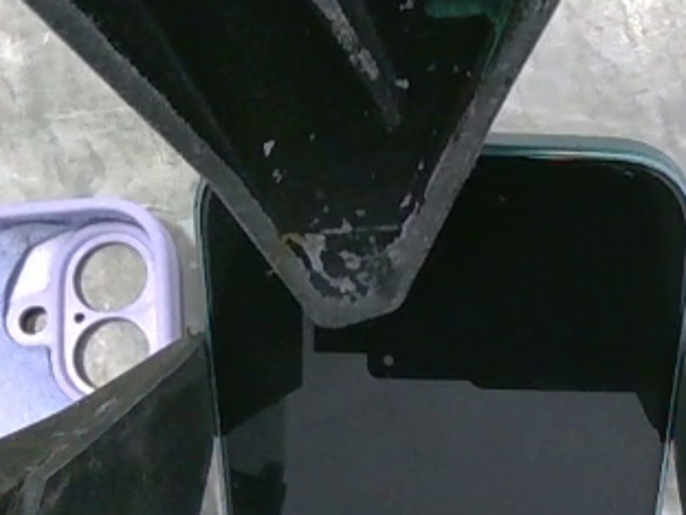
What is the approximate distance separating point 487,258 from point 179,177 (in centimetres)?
11.1

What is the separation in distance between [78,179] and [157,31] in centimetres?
14.4

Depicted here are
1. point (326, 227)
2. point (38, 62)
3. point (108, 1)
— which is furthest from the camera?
point (38, 62)

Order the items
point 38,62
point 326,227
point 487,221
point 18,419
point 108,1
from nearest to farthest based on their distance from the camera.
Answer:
point 108,1, point 326,227, point 487,221, point 18,419, point 38,62

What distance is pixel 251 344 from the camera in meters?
0.15

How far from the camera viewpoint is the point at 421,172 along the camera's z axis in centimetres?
10.9

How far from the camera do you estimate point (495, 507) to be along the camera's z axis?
150mm

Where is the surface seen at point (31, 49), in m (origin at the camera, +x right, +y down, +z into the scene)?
(-0.073, -0.050, 0.241)

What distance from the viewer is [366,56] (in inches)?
3.91

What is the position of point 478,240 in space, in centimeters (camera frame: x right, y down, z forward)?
(2.0, -0.2, 13.8)

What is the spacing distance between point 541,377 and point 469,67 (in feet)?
0.19

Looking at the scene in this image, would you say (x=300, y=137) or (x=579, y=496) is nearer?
(x=300, y=137)

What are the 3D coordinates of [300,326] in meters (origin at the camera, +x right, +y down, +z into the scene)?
(-0.006, 0.010, 0.144)

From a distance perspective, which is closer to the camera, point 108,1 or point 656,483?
point 108,1

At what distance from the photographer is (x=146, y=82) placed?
9.7cm

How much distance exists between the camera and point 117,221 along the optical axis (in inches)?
9.03

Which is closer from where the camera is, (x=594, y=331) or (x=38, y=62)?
(x=594, y=331)

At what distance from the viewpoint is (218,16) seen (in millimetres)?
95

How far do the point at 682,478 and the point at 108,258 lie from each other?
14.2cm

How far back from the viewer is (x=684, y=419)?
13.4cm

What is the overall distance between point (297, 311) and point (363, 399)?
0.02m

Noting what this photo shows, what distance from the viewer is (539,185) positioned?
13.2 centimetres

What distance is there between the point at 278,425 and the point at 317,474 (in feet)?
0.03
